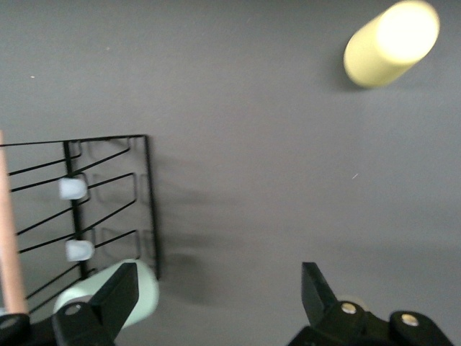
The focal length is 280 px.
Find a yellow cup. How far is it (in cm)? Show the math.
Pixel: (391, 43)
Edge pixels: (373, 18), (410, 68)
Size in pixels = sqrt((410 - 373)^2 + (68 - 18)^2) = 62 px
Real size ≈ 6.4 cm
Distance from the camera = focal length * real size / size in pixels = 280 * 6.4 / 62 = 28.9 cm
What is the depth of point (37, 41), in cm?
40.6
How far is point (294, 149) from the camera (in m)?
0.380
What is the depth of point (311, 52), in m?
0.359
